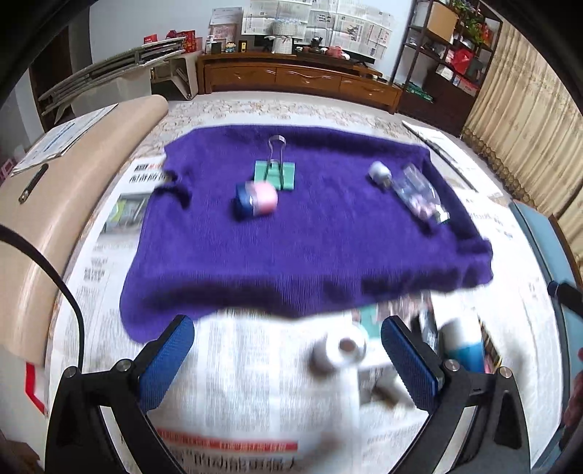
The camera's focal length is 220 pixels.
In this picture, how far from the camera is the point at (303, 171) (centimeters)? 24.6
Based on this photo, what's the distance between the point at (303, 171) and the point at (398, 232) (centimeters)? 12.5
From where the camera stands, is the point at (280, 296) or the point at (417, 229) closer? point at (280, 296)
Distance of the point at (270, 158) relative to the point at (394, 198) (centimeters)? 15.6
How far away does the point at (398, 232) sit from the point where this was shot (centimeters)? 21.2
